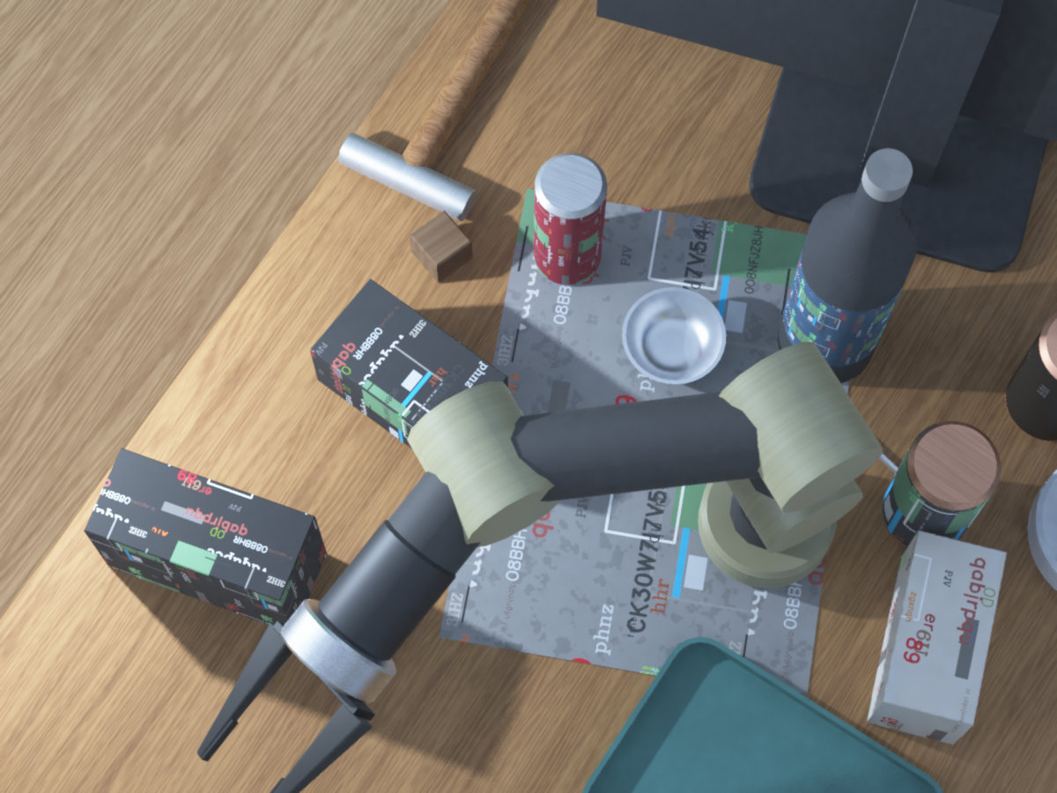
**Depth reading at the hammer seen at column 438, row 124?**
Roughly 1.7 metres.

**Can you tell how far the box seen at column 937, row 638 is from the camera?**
Somewhere near 1.5 metres.

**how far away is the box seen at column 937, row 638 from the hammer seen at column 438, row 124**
approx 0.6 metres

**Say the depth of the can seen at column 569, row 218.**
Around 1.5 metres.

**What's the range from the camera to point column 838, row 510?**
1.5 metres from the camera.

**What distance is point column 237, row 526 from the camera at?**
Around 1.5 metres.

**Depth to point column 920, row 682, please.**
About 1.5 metres from the camera.

